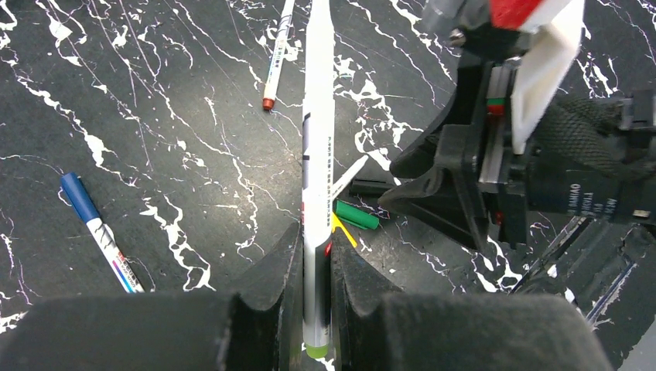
Out of the point at [545, 184] and the point at [405, 331], the one further from the camera is the point at [545, 184].
The point at [405, 331] and the point at [137, 219] are 290 mm apart.
The distance from the camera to the point at [137, 219] is 273 mm.
The point at [617, 47] sits 397 mm from the camera.
From the viewpoint of this photo, the point at [322, 239] is 111 mm away.
